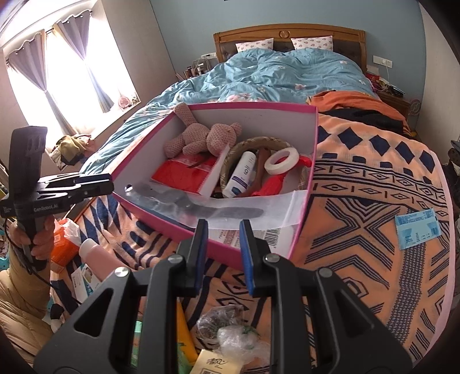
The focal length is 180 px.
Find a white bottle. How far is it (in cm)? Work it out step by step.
Position in the image: (241, 173)
Edge pixels: (233, 171), (251, 181)
Span in pixels = sqrt((251 - 233)**2 + (181 - 171)**2) = 21 px
Physical span ~ 3.4 cm
Depth = focal length * physical span / span in pixels = 180 * 3.4 / 21 = 29.1 cm
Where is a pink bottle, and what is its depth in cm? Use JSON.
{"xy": [95, 259], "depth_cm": 21.1}
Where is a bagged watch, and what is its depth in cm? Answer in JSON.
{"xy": [184, 201], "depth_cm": 24.5}
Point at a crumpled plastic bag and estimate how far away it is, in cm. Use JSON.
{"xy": [230, 328], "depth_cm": 14.7}
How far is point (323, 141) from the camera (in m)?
0.324
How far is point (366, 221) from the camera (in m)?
0.192
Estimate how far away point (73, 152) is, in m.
1.464
